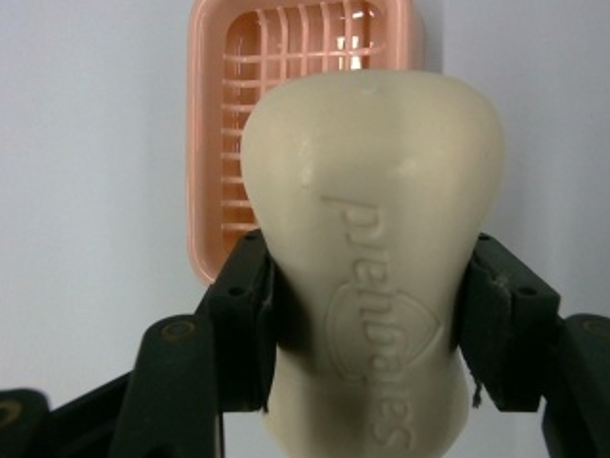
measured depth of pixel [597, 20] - 14.1 cm
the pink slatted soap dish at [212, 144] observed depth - 17.0 cm
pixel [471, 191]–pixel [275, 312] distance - 4.7 cm
